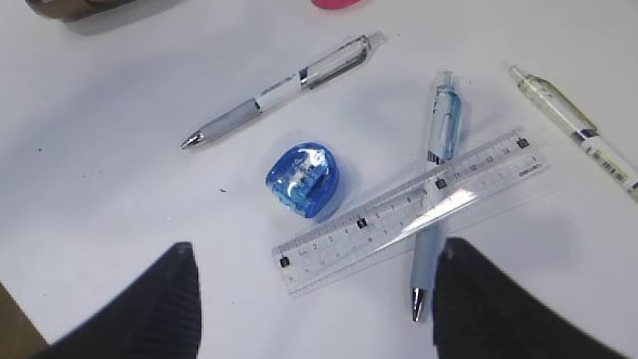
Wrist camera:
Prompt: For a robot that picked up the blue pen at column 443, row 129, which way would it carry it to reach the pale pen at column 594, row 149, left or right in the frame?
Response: Right.

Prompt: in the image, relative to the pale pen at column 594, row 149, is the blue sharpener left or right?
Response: Left.

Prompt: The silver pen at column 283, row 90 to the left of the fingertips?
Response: Yep.

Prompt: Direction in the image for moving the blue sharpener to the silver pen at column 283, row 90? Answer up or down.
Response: Up.

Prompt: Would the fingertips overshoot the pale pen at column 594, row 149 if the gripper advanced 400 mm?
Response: Yep.

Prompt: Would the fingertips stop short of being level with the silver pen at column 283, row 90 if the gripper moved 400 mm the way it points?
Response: Nope.

